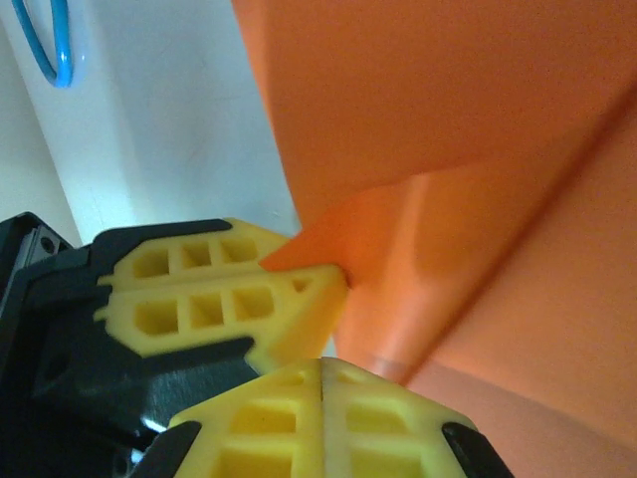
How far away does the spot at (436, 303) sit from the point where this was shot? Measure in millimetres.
Around 97 mm.
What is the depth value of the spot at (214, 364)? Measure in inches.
Around 3.4 in.
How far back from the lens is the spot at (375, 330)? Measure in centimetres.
Around 11.9 cm.
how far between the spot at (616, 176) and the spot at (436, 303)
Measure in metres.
Around 0.048 m.
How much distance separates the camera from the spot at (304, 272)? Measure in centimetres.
Around 11.1 cm.
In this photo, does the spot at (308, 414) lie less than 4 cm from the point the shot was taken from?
No.
